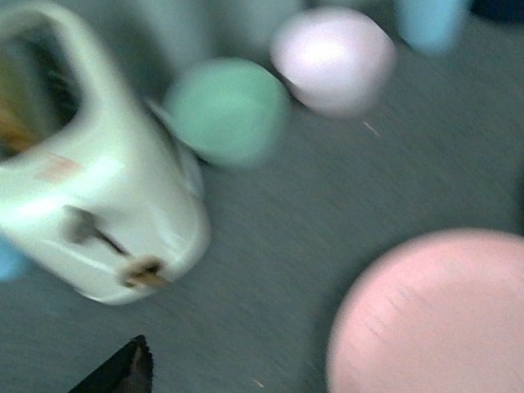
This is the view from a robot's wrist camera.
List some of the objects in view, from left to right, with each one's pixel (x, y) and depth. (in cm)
- green cup: [231, 112], 53.7 cm
- pink cup: [337, 62], 54.6 cm

